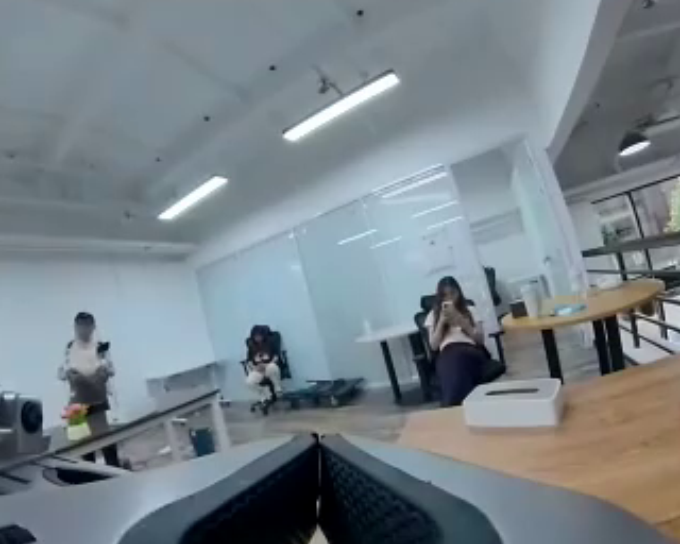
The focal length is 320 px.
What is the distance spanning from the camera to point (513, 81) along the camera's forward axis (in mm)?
2986

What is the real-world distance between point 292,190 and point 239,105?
1.274m

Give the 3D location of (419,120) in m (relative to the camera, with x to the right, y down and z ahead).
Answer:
(0.922, -1.732, 3.445)

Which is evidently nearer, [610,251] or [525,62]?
[610,251]

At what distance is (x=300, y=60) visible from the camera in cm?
298.8

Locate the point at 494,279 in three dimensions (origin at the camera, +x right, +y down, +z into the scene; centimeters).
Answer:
(175.0, 8.1, 348.4)

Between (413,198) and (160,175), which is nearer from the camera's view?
(413,198)

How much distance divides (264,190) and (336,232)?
1278 mm

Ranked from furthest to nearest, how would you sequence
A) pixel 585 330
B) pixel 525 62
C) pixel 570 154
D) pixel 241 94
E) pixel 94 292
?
1. pixel 570 154
2. pixel 94 292
3. pixel 241 94
4. pixel 585 330
5. pixel 525 62

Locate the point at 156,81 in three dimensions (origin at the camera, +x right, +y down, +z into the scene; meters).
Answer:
(-1.815, -1.926, 2.660)

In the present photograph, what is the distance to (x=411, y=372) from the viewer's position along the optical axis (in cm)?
341.5

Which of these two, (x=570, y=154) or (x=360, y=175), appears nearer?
(x=360, y=175)

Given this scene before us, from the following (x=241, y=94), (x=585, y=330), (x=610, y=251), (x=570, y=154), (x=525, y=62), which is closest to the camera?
(x=610, y=251)

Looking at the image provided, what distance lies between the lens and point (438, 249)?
3.452 metres

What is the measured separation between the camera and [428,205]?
11.496ft

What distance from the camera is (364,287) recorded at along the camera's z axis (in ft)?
12.524

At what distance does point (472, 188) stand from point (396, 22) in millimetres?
1940

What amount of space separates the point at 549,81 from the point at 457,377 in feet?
8.184

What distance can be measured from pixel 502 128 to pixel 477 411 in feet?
11.011

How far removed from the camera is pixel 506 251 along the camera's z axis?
3.489 metres

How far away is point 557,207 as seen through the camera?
2.916 metres

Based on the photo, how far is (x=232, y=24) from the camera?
2.351 meters

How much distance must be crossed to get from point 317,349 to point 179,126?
10.818 ft
